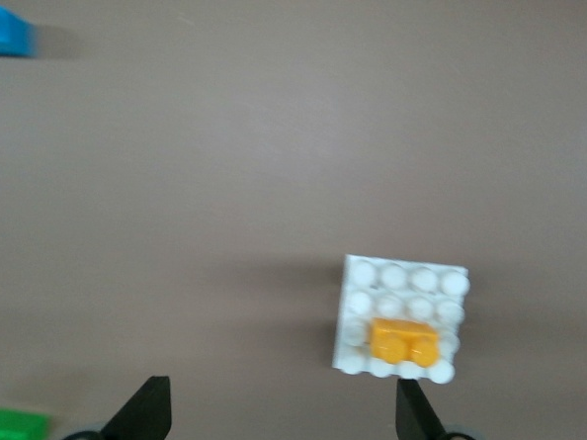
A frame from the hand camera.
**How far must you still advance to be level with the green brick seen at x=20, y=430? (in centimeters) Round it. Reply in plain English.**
Projected onto the approach axis, the distance from the fingertips to the green brick seen at x=20, y=430 comes to 23 centimeters.

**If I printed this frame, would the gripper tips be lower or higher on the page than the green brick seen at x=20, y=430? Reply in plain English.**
The gripper tips are higher in the frame.

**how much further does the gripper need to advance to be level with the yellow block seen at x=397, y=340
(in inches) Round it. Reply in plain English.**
Along the gripper's pointing direction, the yellow block seen at x=397, y=340 lies ahead of the fingertips by 8 inches.

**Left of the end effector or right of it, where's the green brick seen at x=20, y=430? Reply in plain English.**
Relative to my fingers, the green brick seen at x=20, y=430 is on my left.

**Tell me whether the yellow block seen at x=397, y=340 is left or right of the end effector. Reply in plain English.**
To reach the yellow block seen at x=397, y=340, the hand has to go right.

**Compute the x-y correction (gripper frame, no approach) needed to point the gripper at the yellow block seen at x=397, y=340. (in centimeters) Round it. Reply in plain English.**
To center the yellow block seen at x=397, y=340 on the tool axis, the gripper moves 10 centimeters to the right and 5 centimeters down.

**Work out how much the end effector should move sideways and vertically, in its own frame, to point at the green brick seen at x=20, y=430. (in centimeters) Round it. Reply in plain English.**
The in-plane displacement from the gripper axis to the green brick seen at x=20, y=430 amounts to 30 centimeters to the left and 16 centimeters down.

